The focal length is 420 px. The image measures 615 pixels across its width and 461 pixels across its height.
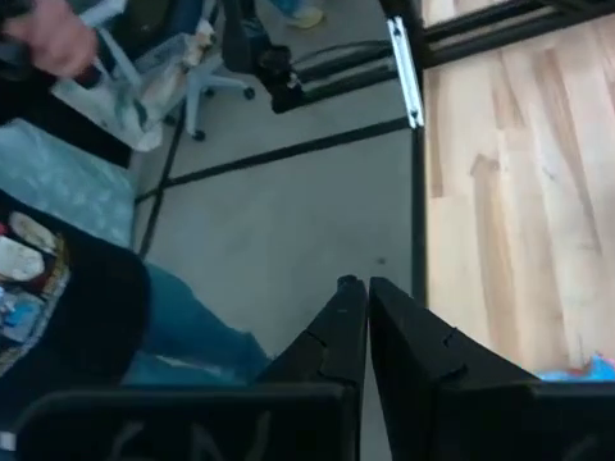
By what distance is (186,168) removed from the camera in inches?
92.69

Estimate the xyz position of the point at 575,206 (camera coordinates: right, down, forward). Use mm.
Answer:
(302, -27, 448)

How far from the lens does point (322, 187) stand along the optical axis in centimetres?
177.3

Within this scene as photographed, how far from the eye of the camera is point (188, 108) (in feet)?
7.790

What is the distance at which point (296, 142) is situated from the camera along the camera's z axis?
6.512 feet

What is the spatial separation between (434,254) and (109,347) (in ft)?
1.605

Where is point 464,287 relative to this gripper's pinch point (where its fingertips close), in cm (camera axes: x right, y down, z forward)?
(16.5, 4.8, 36.6)

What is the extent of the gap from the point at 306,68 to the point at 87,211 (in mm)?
1728

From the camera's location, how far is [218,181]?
84.89 inches

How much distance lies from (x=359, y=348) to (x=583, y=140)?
0.535 m

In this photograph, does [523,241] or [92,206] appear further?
[92,206]

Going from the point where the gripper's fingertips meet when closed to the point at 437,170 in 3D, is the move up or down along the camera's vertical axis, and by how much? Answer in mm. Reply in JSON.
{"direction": "up", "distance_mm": 99}

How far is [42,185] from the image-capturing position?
1.911m

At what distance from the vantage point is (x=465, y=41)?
24.26 inches

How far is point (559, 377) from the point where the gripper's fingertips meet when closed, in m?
0.374

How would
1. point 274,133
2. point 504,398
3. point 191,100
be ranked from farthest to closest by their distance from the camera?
point 191,100 → point 274,133 → point 504,398

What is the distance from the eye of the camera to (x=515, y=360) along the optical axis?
41.6 centimetres

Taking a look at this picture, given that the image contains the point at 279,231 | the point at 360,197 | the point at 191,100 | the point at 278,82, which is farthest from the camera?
the point at 191,100

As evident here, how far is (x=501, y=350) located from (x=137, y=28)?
2.073 m

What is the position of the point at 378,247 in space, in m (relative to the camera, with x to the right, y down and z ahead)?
(0.259, 0.062, 1.502)

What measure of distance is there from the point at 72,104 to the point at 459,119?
2293 mm

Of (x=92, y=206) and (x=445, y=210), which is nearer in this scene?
(x=445, y=210)

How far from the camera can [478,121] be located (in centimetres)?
56.2

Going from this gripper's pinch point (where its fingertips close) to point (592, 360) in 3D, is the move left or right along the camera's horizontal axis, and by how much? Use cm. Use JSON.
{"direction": "right", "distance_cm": 24.4}

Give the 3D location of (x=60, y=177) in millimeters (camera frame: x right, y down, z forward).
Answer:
(-1140, -247, 2003)

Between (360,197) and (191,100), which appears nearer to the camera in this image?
(360,197)

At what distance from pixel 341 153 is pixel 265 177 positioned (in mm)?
393
